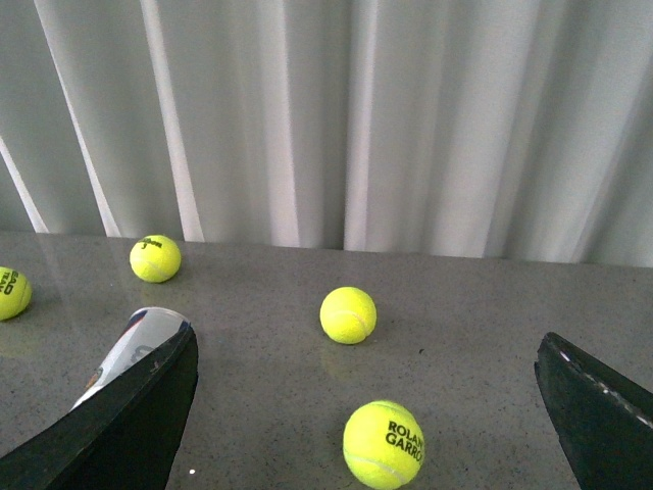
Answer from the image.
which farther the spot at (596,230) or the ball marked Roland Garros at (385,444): the spot at (596,230)
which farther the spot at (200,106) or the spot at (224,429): the spot at (200,106)
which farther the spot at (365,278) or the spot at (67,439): the spot at (365,278)
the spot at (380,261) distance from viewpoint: 66.3 cm
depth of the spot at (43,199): 68.7 cm
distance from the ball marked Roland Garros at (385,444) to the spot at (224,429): 16.5 cm
